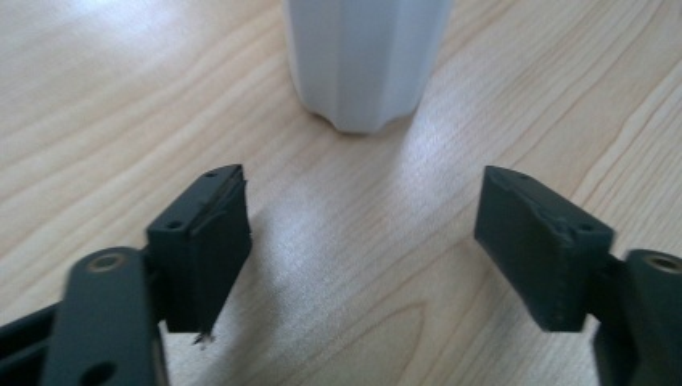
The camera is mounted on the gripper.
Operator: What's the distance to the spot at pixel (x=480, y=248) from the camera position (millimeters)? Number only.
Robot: 110
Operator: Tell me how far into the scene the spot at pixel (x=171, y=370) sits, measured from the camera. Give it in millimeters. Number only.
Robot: 93
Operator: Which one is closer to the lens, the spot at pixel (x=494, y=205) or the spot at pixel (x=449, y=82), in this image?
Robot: spot at pixel (x=494, y=205)
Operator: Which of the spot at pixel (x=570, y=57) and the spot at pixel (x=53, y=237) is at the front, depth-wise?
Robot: spot at pixel (x=53, y=237)
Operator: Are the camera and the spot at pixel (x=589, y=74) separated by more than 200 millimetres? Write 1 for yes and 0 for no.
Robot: 0
